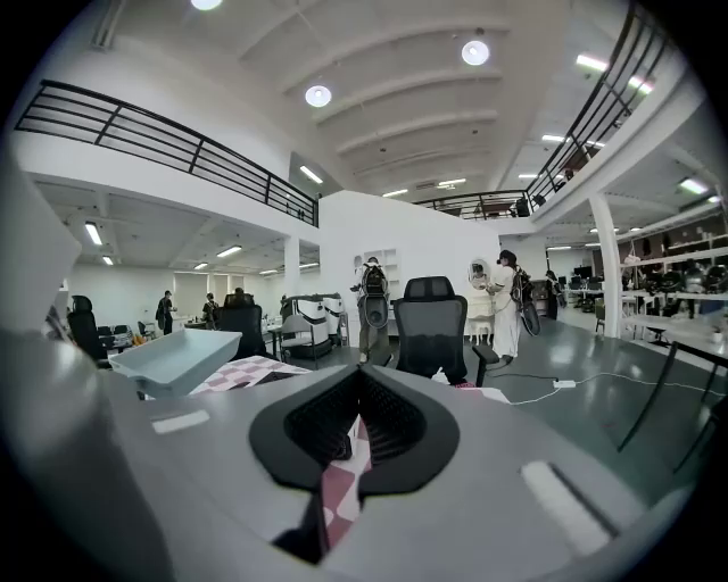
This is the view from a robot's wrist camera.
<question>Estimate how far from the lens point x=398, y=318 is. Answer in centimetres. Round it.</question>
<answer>126</answer>
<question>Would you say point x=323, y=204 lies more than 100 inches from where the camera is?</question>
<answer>yep</answer>
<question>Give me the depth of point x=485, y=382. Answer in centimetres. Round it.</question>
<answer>156</answer>
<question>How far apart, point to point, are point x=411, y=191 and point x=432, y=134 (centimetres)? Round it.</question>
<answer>296</answer>
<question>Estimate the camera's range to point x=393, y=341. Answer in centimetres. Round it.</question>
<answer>352</answer>
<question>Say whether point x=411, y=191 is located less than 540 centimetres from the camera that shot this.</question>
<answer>nope</answer>
